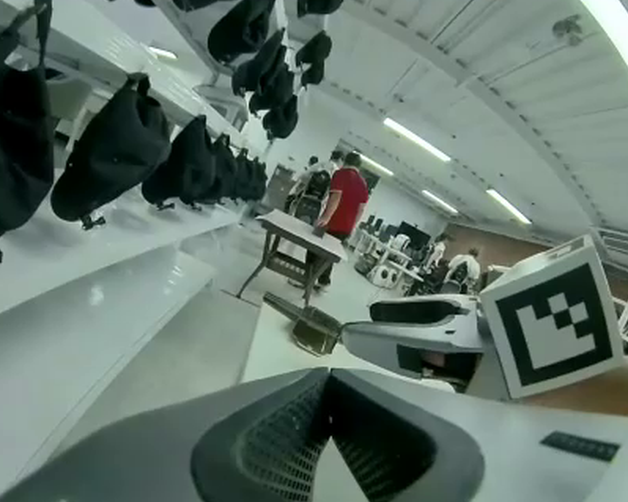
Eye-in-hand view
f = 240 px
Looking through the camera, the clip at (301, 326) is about 0.29 m away.
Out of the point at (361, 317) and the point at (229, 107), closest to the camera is the point at (229, 107).
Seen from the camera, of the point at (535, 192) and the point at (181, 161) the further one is the point at (535, 192).
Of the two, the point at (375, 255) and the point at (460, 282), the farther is the point at (375, 255).
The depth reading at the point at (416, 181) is 4.53 m.
